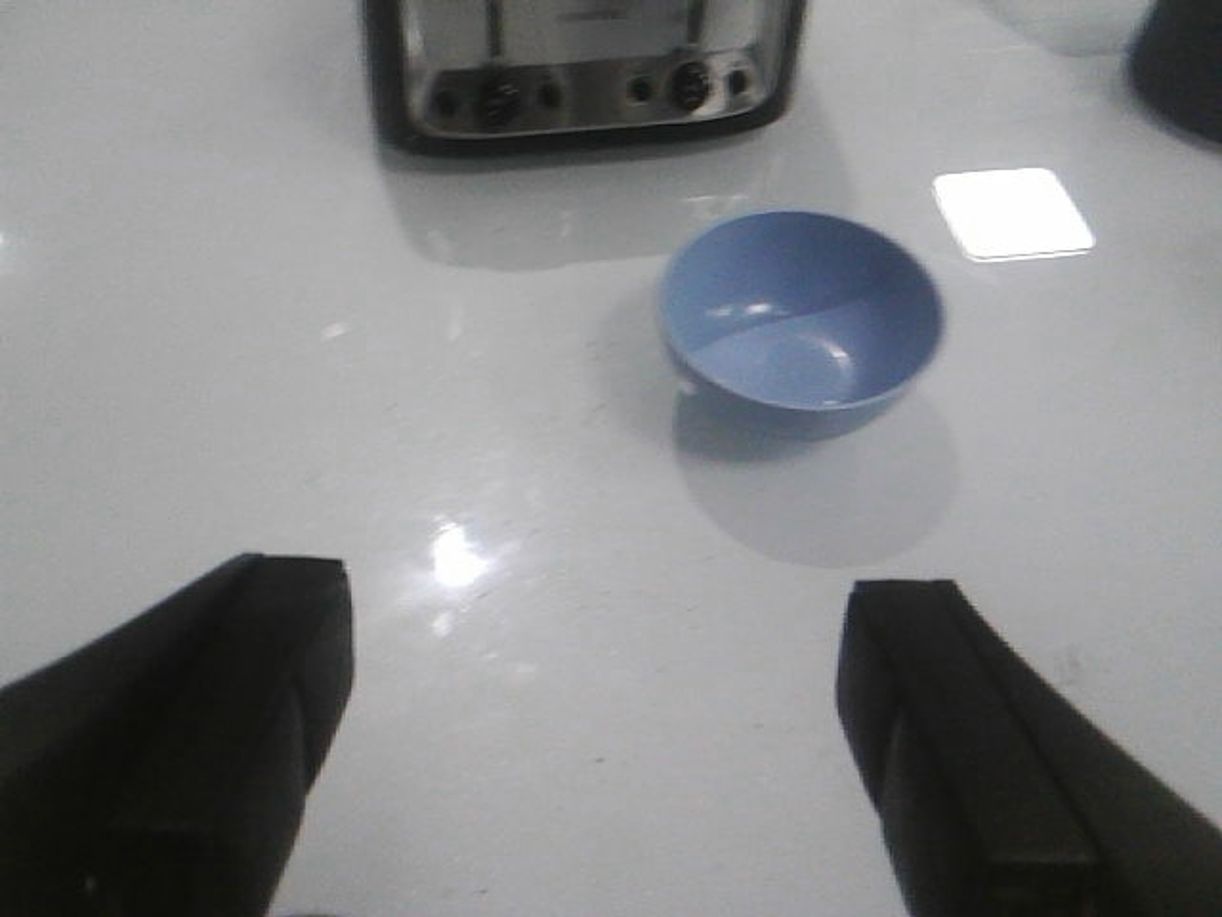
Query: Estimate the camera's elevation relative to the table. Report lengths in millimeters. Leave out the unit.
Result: 362
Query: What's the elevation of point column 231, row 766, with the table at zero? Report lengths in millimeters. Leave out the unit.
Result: 285
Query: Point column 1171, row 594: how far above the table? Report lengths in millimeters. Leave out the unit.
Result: 0
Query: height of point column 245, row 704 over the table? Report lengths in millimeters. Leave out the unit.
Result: 281
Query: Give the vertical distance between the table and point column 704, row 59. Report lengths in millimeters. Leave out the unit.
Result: 63
